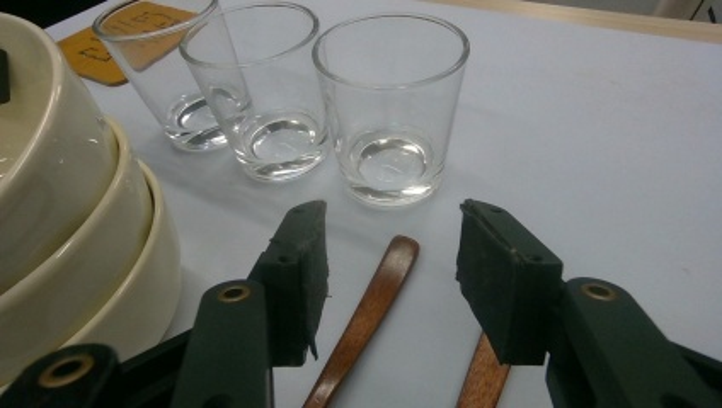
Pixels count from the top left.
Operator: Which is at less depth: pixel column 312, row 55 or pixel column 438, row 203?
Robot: Pixel column 312, row 55, by the look of it.
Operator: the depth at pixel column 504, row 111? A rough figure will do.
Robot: I'd say 27cm.
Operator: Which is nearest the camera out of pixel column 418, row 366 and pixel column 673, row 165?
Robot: Pixel column 418, row 366 is closer.
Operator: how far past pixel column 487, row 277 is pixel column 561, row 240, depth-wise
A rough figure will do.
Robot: by 11cm
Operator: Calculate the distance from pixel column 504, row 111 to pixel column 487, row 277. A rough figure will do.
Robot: Somewhere around 22cm.
